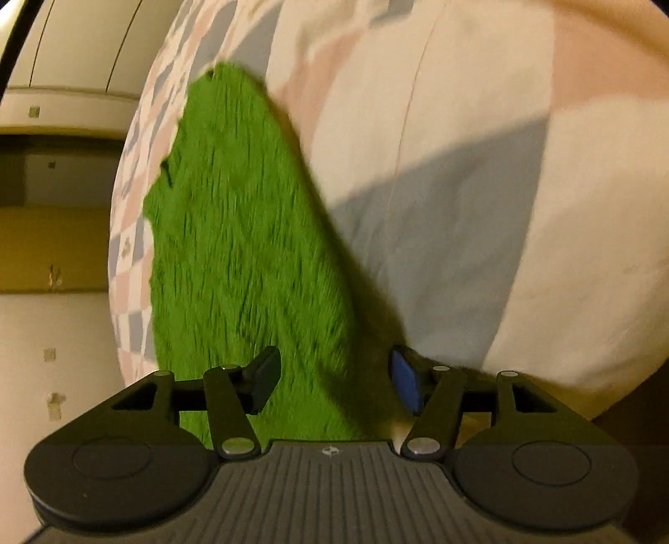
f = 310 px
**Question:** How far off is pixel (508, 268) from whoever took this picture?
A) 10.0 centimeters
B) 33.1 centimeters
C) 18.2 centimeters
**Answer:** A

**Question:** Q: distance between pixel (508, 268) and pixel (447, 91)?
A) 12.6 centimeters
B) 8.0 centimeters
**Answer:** B

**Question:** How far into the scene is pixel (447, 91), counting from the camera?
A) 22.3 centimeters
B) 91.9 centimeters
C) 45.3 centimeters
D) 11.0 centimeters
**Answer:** D

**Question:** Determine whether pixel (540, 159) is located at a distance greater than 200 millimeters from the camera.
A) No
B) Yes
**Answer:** A

